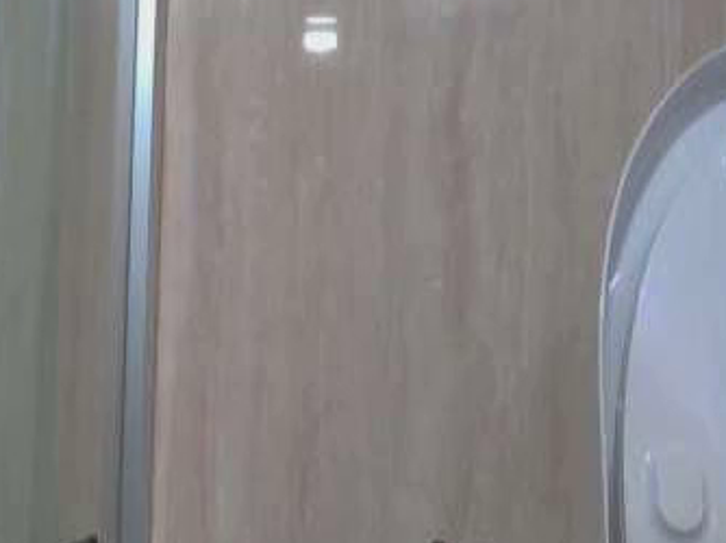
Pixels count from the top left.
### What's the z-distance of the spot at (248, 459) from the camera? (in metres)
0.786 metres.

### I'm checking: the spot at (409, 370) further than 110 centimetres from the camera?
No

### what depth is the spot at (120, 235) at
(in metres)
Roughly 0.754 metres from the viewpoint.

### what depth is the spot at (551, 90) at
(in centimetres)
Somewhere near 87.8 centimetres.

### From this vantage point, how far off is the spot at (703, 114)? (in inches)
Its depth is about 24.7 inches.

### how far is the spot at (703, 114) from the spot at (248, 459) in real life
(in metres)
Straight line: 0.497 metres.

